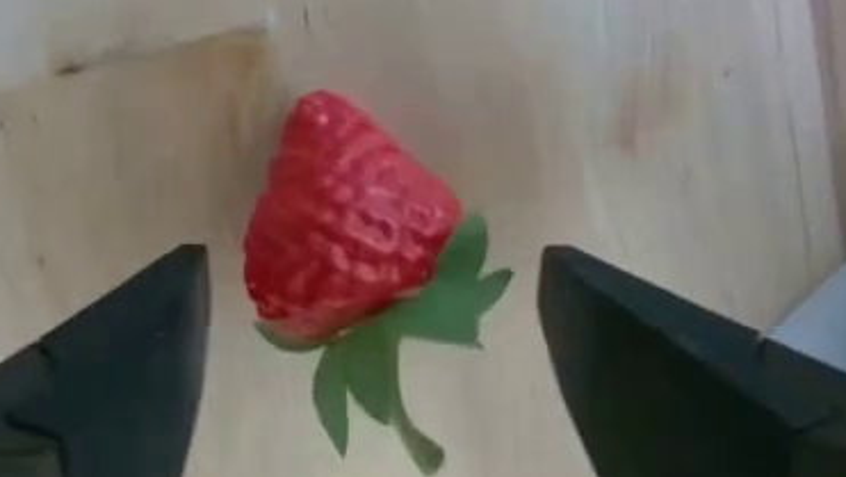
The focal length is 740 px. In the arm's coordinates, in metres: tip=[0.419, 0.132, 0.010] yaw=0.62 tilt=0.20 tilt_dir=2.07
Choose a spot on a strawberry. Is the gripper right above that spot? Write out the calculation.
Strawberry: at (365, 243)
Where the gripper would land: (397, 278)
Gap right in the image ≈ -0.006 m
Gap up in the image ≈ 0.010 m
Image right, in the arm's axes = (cos(yaw), sin(yaw)) = (cos(0.62), sin(0.62)) = (0.814, 0.581)
Image up, in the arm's axes = (-sin(yaw), cos(yaw)) = (-0.581, 0.814)
Move = gap right × image right + gap up × image up = -0.006 × (0.814, 0.581) + 0.010 × (-0.581, 0.814) = (-0.011, 0.005) m
Goal = tip + move = (0.419, 0.132) + (-0.011, 0.005) = (0.408, 0.137) m
Distance to move = √((-0.011)² + 0.005²) = 0.012 m
Lined up (within 0.02 m)? 0.012 < 0.02, so yes
